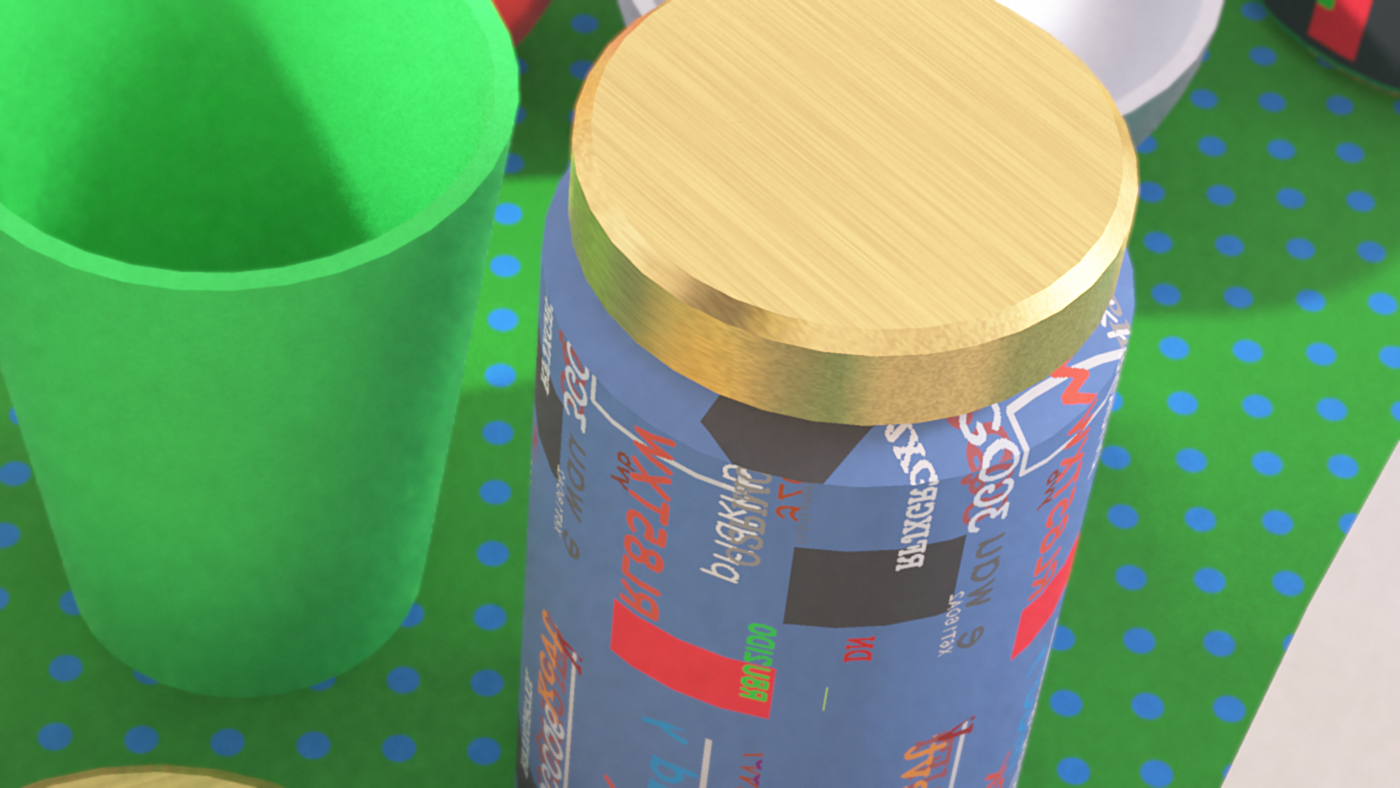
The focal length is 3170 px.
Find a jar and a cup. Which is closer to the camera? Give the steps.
Jar: pixel (817, 395), depth ~ 33.8 cm
Cup: pixel (256, 392), depth ~ 39.7 cm
Depths: 33.8 < 39.7
Answer: jar
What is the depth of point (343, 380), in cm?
40.2
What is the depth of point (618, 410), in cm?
35.2
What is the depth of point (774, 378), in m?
0.338
